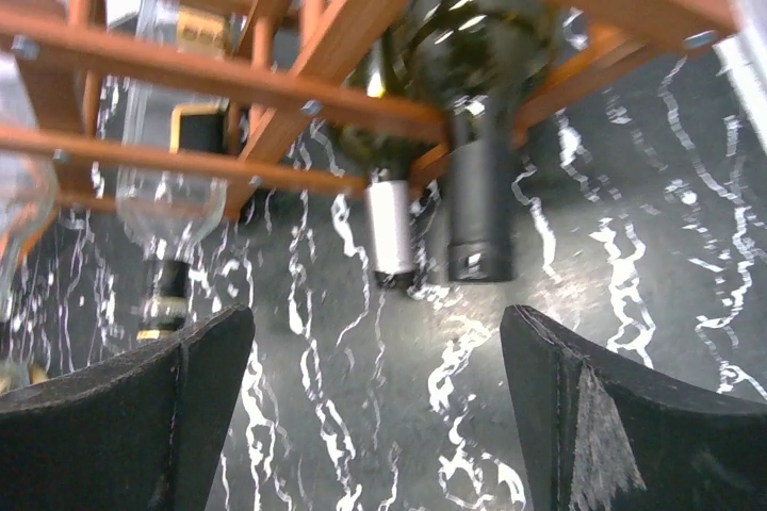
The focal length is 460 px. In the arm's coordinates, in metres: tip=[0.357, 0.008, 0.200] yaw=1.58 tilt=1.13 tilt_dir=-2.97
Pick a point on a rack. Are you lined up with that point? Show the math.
Rack: pixel (162, 64)
Going straight down, the gripper lands at: (471, 343)
Offset right in the picture ~ -0.081 m
Offset up in the picture ~ 0.098 m
Picture right, in the arm's axes = (cos(yaw), sin(yaw)) = (cos(1.58), sin(1.58)) = (-0.009, 1.000)
Picture up, in the arm's axes = (-sin(yaw), cos(yaw)) = (-1.000, -0.009)
Move = offset right * picture right + offset up * picture up = -0.081 * (-0.009, 1.000) + 0.098 * (-1.000, -0.009) = (-0.097, -0.082) m
New position = tip + move = (0.357, 0.008) + (-0.097, -0.082) = (0.260, -0.074) m
Length of the move = sqrt((-0.097)**2 + (-0.082)**2) = 0.127 m
Lined up (within 0.02 m)? 0.127 >= 0.02, so no
